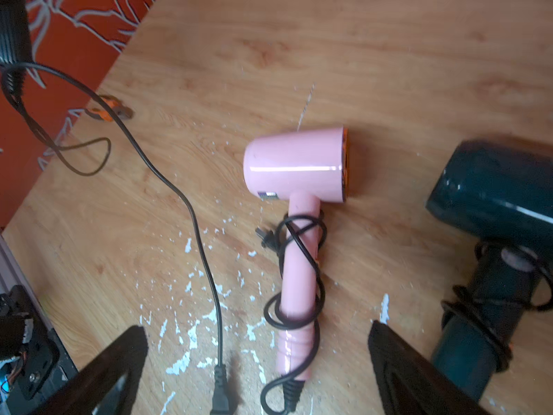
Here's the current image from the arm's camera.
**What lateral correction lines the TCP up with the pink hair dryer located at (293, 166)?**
Right 3.5 centimetres

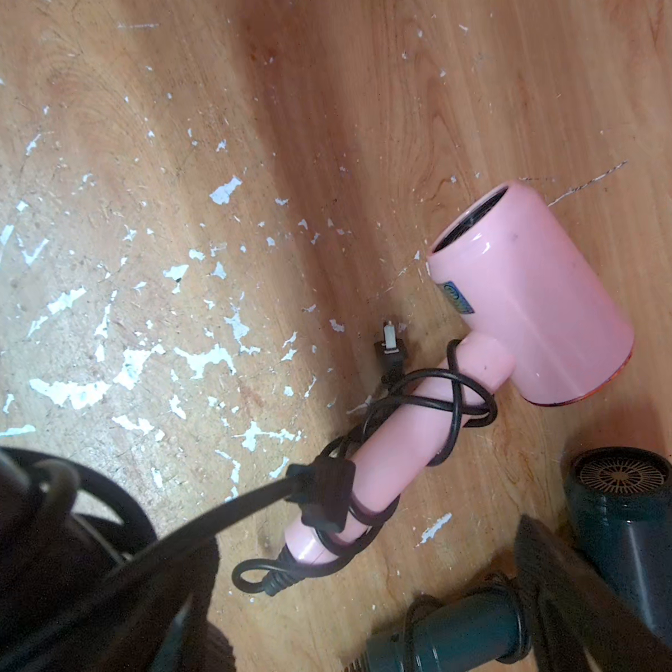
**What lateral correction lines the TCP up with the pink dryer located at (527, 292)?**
Right 8.4 centimetres

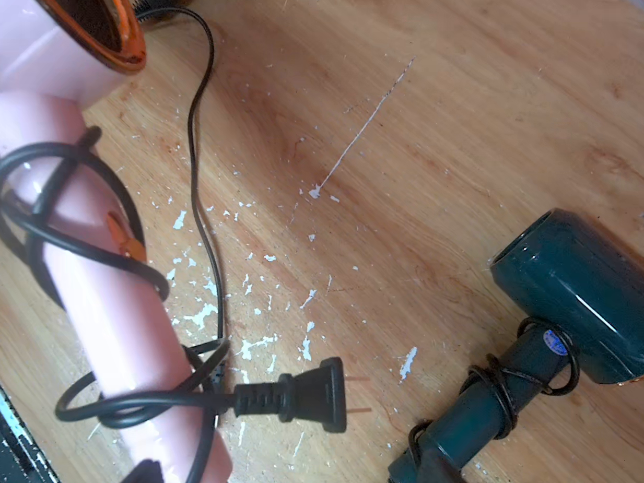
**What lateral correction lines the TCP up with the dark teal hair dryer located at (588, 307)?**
Right 20.5 centimetres

